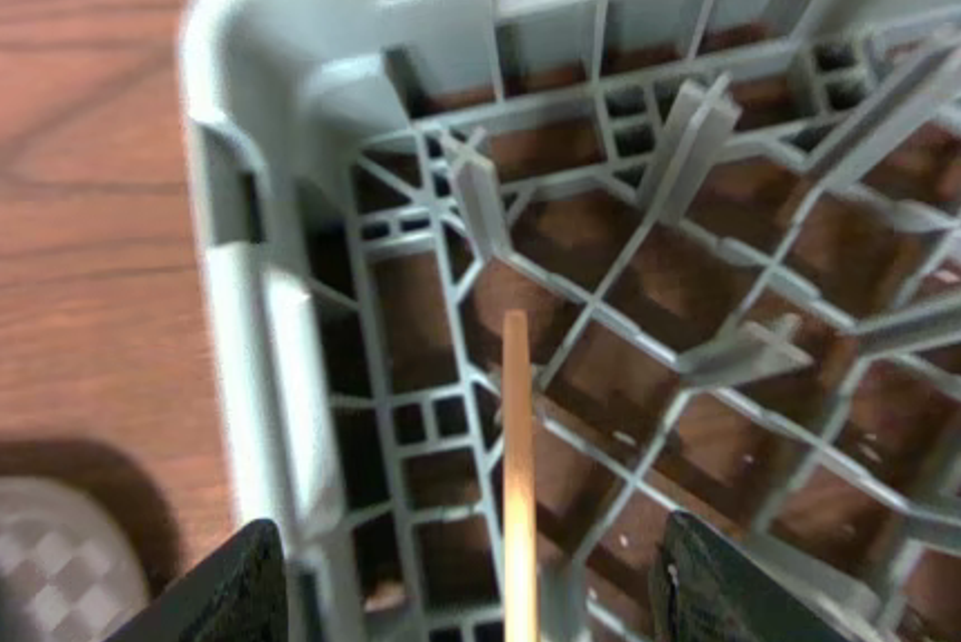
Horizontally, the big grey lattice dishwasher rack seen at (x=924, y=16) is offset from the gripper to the right.
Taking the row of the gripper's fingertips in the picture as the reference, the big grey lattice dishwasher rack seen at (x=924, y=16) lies above it.
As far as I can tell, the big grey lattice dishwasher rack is 22.8cm from the camera.
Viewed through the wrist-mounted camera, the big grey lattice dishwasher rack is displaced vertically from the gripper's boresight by 6.2cm up.
